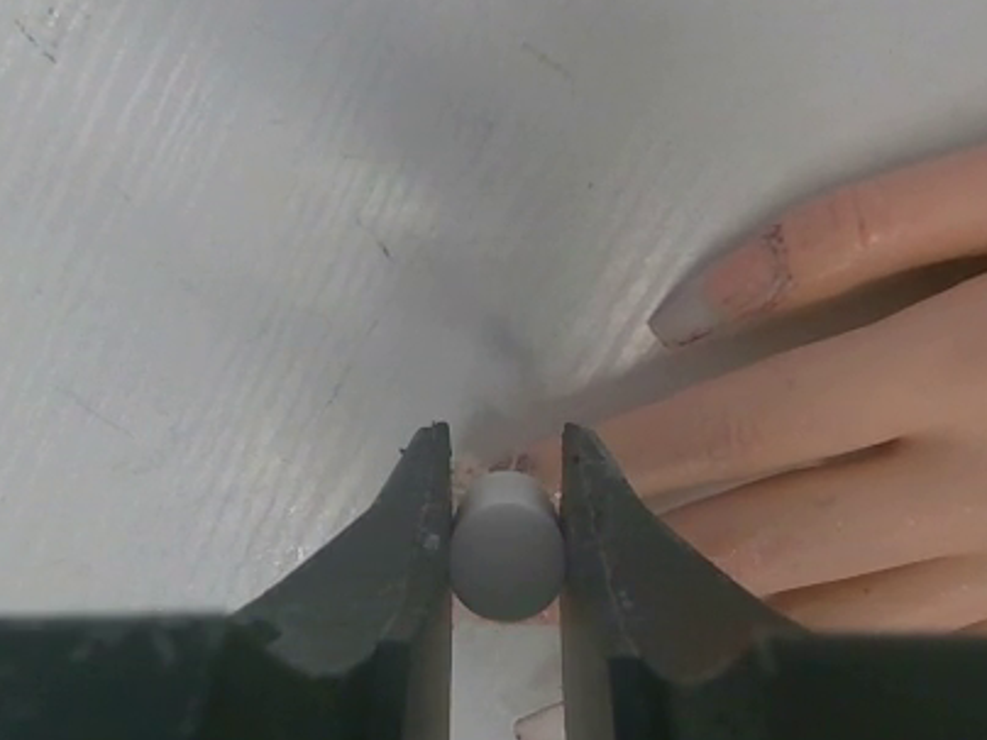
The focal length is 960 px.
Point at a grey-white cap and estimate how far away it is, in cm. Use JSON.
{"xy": [509, 553], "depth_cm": 11.8}
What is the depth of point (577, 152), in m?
0.167
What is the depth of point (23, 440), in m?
0.171
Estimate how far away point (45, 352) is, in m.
0.169
